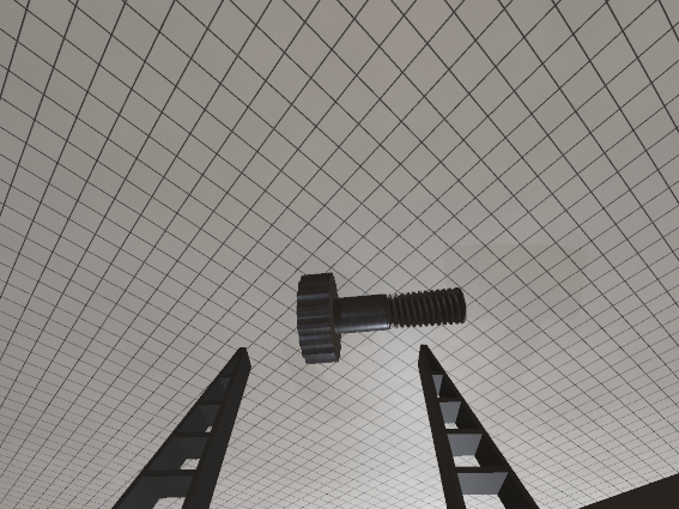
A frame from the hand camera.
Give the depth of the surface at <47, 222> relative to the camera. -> 14.4 centimeters
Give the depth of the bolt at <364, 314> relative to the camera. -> 13.3 centimeters
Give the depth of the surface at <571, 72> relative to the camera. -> 10.7 centimeters
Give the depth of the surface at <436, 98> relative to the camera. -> 11.3 centimeters
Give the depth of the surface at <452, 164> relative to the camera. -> 12.5 centimeters
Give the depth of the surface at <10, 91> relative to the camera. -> 11.8 centimeters
